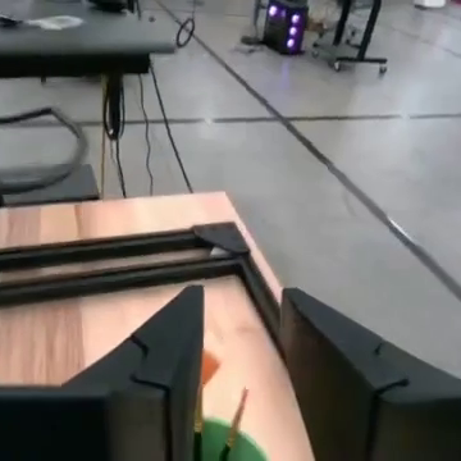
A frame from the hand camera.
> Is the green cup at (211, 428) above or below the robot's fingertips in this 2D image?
below
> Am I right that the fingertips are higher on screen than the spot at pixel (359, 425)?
yes
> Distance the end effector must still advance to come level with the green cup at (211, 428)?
0.08m
